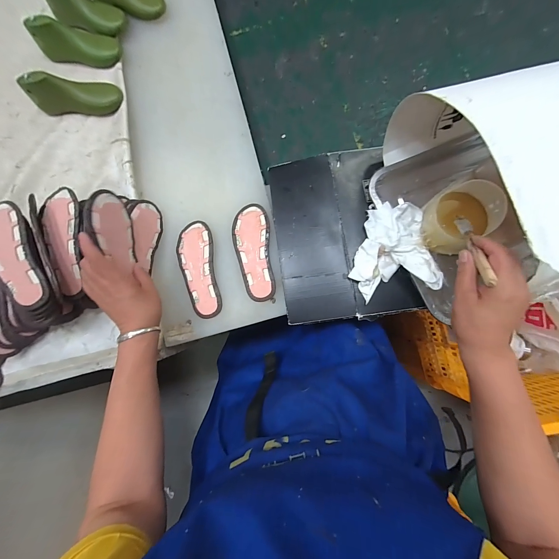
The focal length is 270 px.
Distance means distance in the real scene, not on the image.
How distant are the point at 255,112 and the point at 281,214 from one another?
0.276 metres

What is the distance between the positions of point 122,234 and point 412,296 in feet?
1.562

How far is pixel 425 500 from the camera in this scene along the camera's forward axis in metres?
0.223

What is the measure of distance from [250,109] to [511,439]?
2.321 ft

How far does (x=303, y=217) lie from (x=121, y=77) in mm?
495

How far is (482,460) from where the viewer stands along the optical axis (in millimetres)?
317

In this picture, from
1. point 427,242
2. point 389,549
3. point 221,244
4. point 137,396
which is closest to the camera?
point 389,549

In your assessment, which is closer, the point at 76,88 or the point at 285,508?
the point at 285,508

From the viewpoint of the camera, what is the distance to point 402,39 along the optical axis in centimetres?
61.6

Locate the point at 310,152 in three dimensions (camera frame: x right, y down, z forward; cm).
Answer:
(6.7, -27.1, 57.4)

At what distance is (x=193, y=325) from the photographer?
482mm

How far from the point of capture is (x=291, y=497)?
21.6cm

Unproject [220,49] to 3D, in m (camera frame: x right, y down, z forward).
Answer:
(-0.128, -0.500, 0.584)

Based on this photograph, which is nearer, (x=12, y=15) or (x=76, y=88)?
(x=76, y=88)

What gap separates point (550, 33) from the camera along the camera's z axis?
591mm

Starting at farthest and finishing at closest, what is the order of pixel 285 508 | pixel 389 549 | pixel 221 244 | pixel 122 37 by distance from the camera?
pixel 122 37 → pixel 221 244 → pixel 285 508 → pixel 389 549

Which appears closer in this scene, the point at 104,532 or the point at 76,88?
the point at 104,532

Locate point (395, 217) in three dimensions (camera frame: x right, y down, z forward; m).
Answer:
(0.192, -0.103, 0.446)

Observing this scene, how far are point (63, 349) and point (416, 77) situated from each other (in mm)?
908

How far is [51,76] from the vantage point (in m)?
0.513

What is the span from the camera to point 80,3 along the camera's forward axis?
0.562 m

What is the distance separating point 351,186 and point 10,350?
0.675m

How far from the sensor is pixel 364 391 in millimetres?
390
